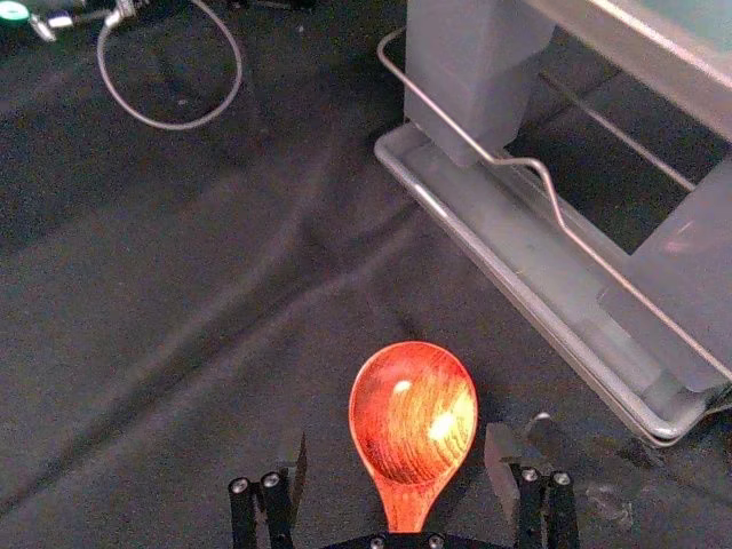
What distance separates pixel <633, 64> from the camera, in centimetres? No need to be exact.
Depth: 13 cm.
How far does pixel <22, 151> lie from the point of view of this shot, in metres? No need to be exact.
Looks like 0.33 m.
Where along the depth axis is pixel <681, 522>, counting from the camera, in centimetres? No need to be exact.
It's roughly 21 cm from the lens.
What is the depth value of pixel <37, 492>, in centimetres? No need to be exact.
About 22 cm from the camera.
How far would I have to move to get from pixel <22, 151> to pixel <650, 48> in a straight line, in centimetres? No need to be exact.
About 39 cm apart.
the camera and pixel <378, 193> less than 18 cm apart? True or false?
false
